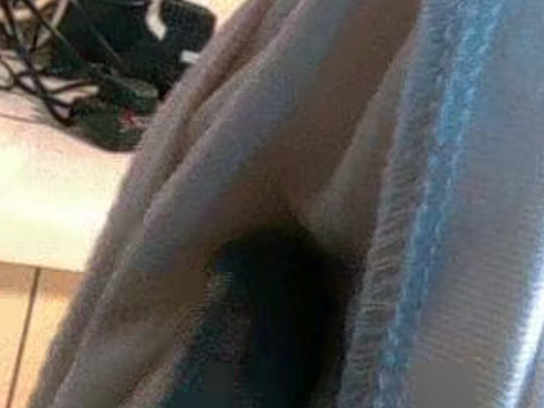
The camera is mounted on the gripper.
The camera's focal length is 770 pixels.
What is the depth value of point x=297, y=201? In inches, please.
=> about 3.5 in
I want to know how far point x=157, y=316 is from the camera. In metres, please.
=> about 0.098 m
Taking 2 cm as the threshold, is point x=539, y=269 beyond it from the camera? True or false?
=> true
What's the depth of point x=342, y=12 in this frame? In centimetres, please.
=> about 8.0 cm
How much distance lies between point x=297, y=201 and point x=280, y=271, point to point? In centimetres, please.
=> about 0.9 cm
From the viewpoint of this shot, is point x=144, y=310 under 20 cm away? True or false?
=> true
